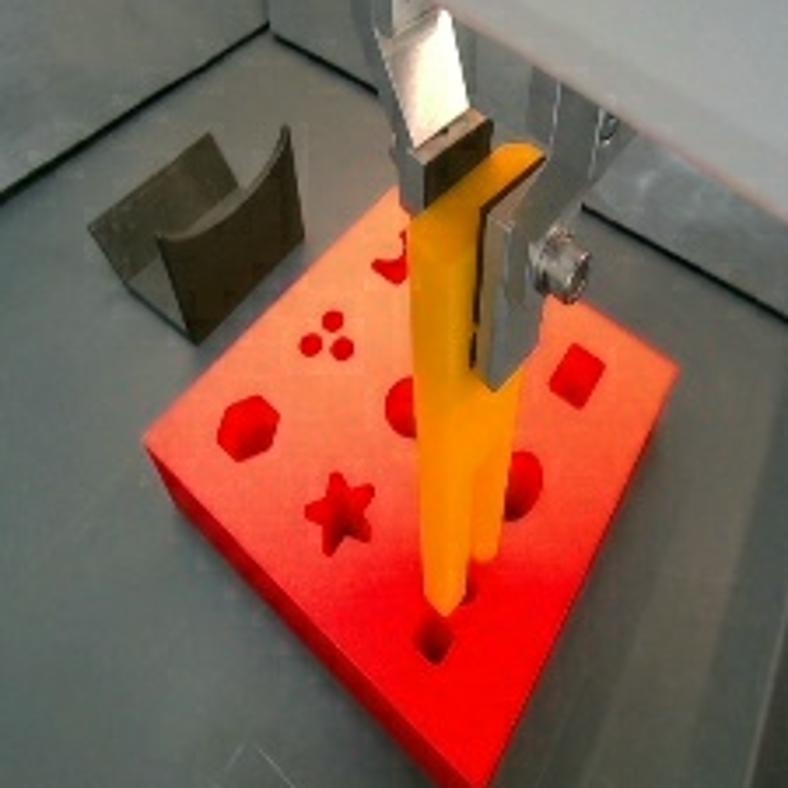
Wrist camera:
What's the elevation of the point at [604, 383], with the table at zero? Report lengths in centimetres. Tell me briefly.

It's 4.9cm up.

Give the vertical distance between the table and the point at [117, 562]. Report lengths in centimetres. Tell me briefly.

It's 0.0cm up.

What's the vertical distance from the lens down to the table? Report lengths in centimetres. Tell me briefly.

The camera is at 30.0cm.

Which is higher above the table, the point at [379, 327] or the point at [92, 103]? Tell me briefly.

It's the point at [379, 327].

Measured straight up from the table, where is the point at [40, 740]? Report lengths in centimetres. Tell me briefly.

It's 0.0cm up.

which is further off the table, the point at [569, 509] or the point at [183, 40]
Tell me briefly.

The point at [569, 509] is higher.

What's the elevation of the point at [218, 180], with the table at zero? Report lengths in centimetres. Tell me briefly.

It's 1.6cm up.

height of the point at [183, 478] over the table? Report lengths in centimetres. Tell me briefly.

Its height is 4.9cm.

